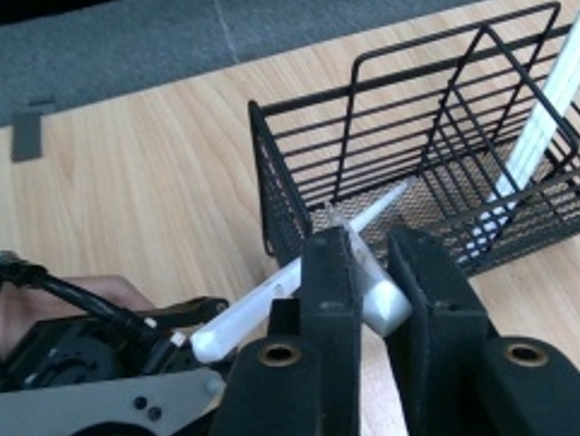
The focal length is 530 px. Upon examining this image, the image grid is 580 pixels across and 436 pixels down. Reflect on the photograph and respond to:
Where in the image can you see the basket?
(484, 133)

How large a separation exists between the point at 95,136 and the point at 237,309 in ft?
1.02

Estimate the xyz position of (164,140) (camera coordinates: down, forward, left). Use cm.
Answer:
(-5.7, 40.0, 9.3)

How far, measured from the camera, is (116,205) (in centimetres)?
37.0

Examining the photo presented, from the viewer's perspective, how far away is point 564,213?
331 mm

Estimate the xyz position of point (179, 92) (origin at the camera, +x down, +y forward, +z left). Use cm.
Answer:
(-9.9, 42.5, 8.7)

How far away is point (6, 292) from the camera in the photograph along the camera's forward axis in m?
0.23

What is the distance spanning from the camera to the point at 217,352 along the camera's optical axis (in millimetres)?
120

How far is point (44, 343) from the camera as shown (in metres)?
0.18

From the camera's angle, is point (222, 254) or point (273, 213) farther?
point (222, 254)

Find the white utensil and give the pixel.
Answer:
[294,283]

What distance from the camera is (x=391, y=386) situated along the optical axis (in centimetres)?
29.8

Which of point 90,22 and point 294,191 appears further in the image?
point 90,22

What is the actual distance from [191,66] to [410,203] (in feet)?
3.65

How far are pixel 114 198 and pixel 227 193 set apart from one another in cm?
7.8

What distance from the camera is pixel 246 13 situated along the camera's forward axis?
1.45 metres

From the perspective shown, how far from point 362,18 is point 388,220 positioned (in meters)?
1.21

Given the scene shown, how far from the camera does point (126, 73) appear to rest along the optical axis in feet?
4.43

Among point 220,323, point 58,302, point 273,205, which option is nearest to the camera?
point 220,323
